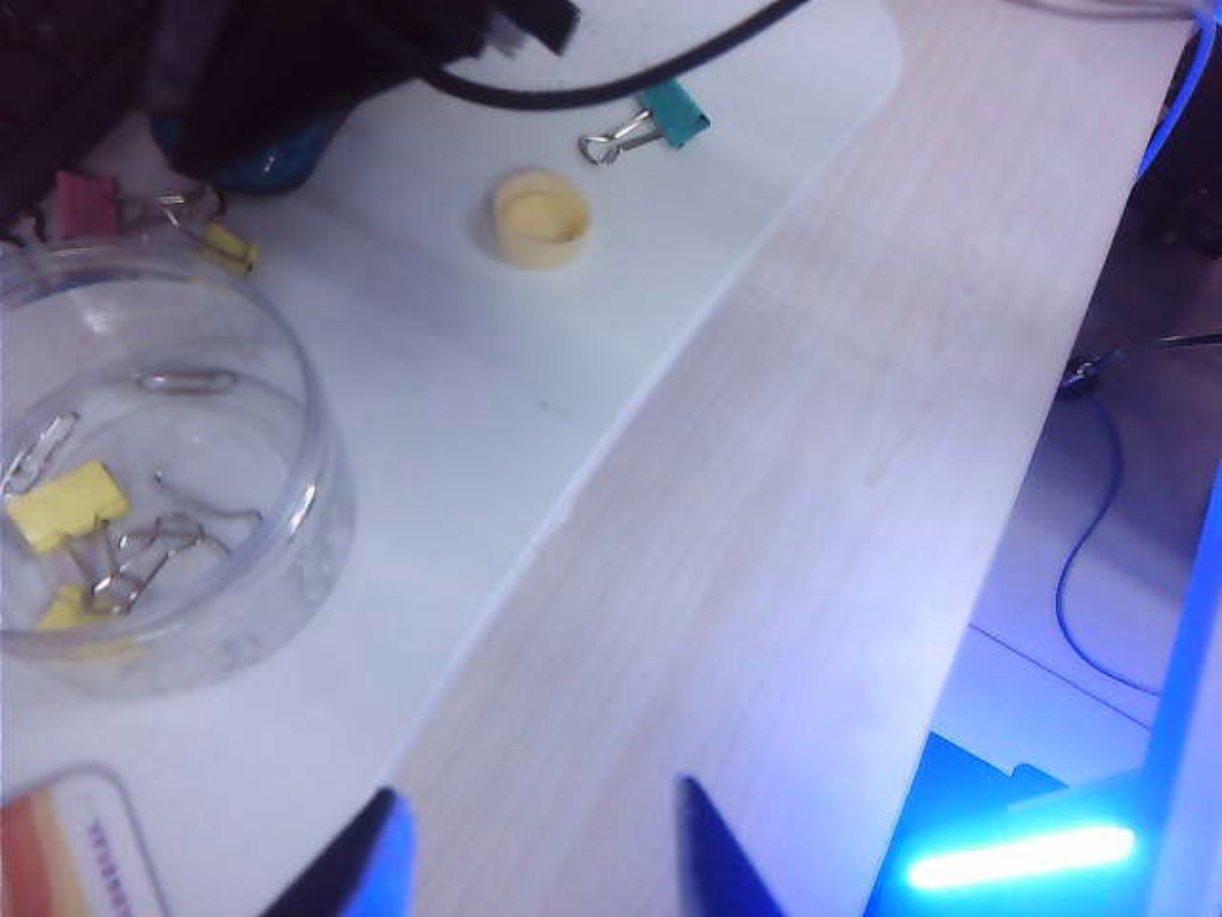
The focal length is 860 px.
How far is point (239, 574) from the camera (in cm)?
18.9
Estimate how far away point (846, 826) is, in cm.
30.7
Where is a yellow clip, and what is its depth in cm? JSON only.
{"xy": [62, 511], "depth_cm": 24.2}
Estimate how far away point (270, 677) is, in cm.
24.1
